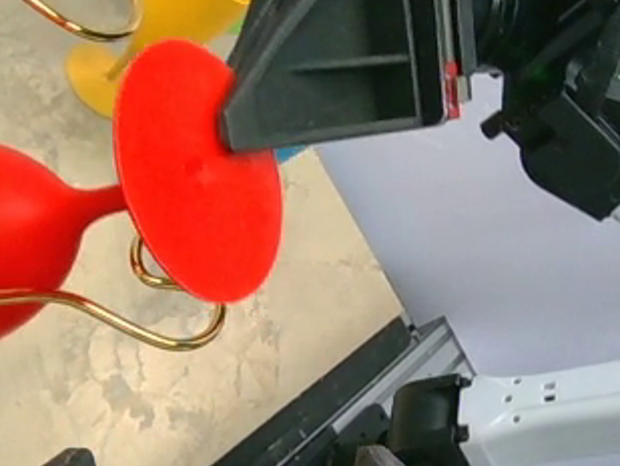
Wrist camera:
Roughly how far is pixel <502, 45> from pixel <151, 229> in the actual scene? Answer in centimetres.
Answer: 20.7 cm
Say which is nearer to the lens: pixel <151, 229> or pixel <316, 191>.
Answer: pixel <151, 229>
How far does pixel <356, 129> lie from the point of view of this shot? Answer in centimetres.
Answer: 27.2 cm
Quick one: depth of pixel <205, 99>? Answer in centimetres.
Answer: 23.0 cm
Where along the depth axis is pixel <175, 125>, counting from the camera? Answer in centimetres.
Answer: 21.6 cm
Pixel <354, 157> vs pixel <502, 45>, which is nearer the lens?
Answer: pixel <502, 45>
